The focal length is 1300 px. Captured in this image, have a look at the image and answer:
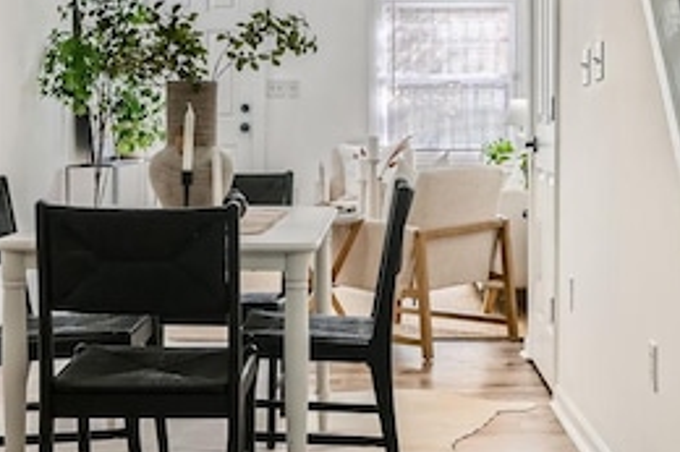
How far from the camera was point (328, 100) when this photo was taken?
29.3 feet

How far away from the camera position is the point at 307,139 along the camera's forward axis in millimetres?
8956

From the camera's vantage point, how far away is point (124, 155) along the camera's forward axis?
7.32 m

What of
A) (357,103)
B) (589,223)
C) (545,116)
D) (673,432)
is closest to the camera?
(673,432)

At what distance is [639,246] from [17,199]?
11.4 ft

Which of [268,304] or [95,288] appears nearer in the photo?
[95,288]

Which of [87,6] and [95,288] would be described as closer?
[95,288]

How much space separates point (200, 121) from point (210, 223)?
0.79m

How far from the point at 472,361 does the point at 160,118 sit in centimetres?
330

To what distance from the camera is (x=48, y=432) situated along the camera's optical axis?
280 cm

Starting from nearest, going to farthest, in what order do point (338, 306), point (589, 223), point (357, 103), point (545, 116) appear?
1. point (589, 223)
2. point (545, 116)
3. point (338, 306)
4. point (357, 103)

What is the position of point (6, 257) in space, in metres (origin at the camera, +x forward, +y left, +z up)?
(3.06, 0.78, -0.07)

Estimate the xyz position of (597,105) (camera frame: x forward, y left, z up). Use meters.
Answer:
(3.75, -0.74, 0.35)

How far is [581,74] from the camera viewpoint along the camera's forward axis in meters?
4.06

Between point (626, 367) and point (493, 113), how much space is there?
5.79 m

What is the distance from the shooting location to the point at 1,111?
216 inches

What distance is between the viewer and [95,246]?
2748 mm

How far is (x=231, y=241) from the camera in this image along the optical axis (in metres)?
2.73

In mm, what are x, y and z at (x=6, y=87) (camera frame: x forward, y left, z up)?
(5570, 1433, 596)

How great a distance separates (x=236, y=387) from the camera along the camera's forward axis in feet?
9.14

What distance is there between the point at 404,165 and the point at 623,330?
13.4 ft

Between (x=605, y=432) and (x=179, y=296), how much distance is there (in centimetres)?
146

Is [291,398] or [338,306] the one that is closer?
[291,398]
